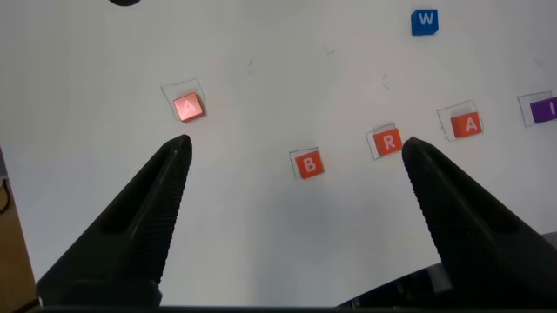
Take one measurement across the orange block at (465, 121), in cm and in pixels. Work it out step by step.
Real size: about 3.0 cm
Edge pixels: (463, 114), (469, 135)
Size in the image = sqrt((469 - 463)^2 + (135 - 114)^2) = 22 px
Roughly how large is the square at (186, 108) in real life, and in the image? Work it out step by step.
Real size: about 3.1 cm
Edge pixels: (177, 112), (199, 103)
Size in the image = sqrt((199 - 177)^2 + (112 - 103)^2) = 24 px
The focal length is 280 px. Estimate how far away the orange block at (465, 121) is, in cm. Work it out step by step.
Depth = focal length * real size / size in the image = 280 * 3.0 / 22 = 38.2 cm
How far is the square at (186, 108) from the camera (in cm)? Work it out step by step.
Depth = focal length * real size / size in the image = 280 * 3.1 / 24 = 36.2 cm
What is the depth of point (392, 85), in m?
0.388
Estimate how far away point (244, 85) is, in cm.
37.6
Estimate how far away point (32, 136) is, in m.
0.359
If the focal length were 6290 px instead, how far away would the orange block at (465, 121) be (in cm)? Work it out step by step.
Depth = focal length * real size / size in the image = 6290 * 3.0 / 22 = 857.7 cm
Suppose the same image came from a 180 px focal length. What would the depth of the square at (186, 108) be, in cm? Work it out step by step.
Depth = focal length * real size / size in the image = 180 * 3.1 / 24 = 23.2 cm
